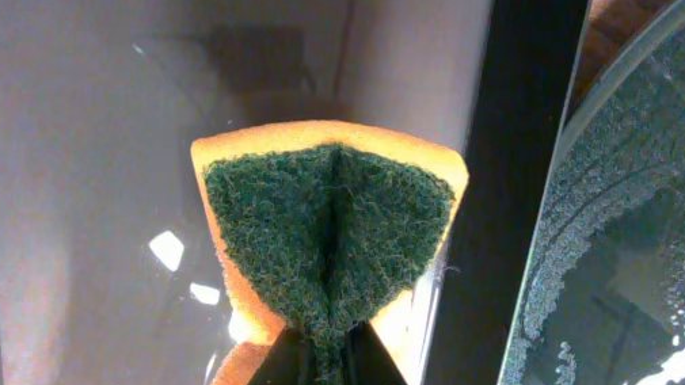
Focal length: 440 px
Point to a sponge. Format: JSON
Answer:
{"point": [326, 217]}
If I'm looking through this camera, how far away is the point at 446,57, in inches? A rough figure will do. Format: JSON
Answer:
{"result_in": 6}
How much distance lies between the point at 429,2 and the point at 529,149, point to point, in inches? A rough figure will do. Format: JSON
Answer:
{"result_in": 2}
